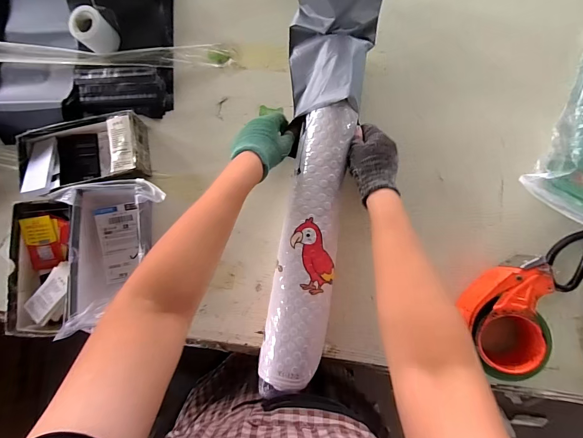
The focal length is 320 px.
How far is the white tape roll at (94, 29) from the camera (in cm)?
56.2
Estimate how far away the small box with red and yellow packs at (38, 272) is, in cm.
56.0
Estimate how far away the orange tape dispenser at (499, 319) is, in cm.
46.0
